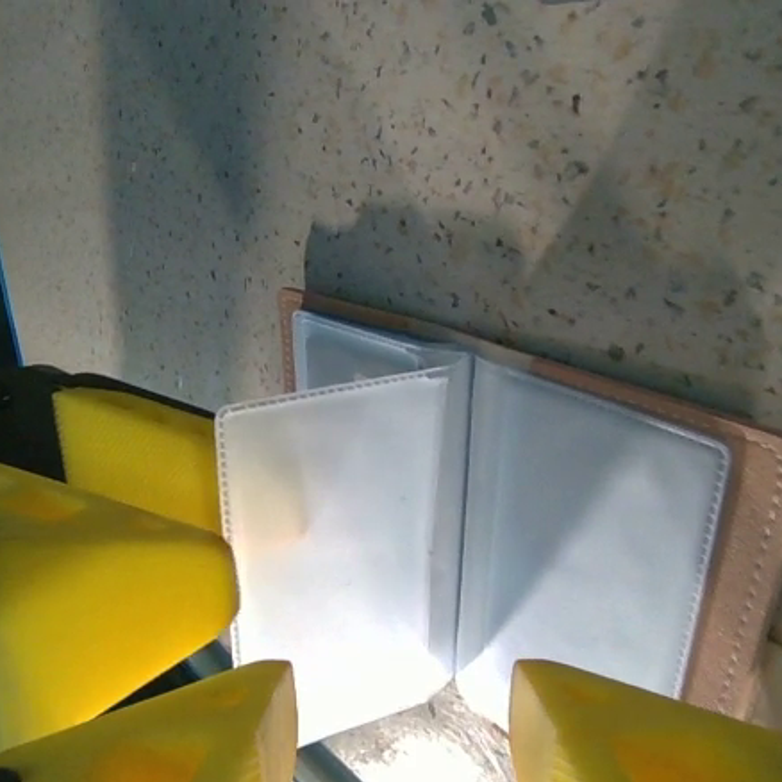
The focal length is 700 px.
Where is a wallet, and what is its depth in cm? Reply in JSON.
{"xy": [454, 507], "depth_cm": 17.1}
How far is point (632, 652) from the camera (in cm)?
14.2
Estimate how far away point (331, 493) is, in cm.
14.3
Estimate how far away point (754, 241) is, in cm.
11.4
